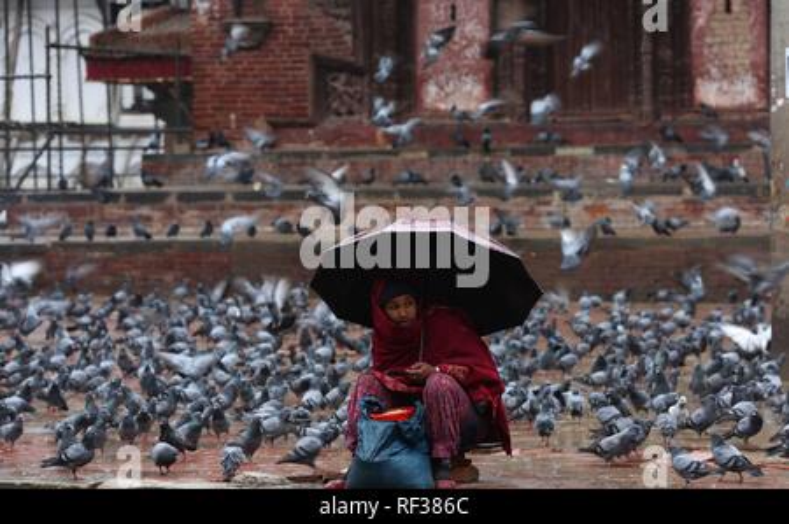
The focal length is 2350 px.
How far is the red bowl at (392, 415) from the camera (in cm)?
1007.8
